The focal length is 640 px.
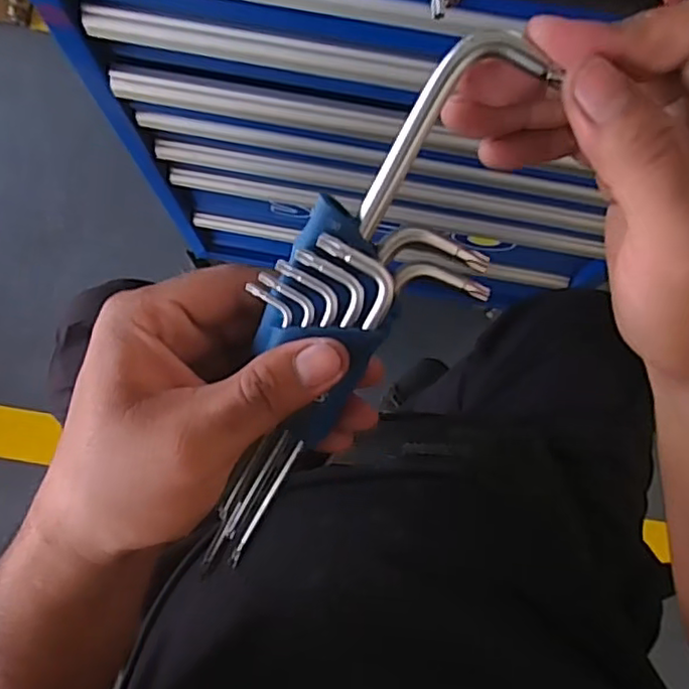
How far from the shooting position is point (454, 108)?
219 millimetres

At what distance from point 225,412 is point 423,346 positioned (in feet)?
3.461

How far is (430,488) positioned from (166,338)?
22.2cm

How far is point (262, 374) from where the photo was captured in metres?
0.214

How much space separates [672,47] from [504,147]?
0.197 feet

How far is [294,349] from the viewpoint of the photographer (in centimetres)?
21.8

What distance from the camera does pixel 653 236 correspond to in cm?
18.2

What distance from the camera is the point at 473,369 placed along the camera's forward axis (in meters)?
0.745

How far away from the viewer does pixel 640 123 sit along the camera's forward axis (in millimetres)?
178

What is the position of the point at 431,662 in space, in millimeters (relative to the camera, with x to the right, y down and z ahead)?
(38, 139, 274)

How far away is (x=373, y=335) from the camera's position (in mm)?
225

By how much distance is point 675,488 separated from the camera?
26.6cm

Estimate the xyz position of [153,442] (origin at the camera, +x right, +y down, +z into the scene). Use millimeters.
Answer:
(-63, 33, 207)

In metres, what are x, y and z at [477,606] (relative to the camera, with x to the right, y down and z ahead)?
(0.063, 0.126, 0.302)

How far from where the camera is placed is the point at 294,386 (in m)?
0.216

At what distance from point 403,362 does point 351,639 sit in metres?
0.975
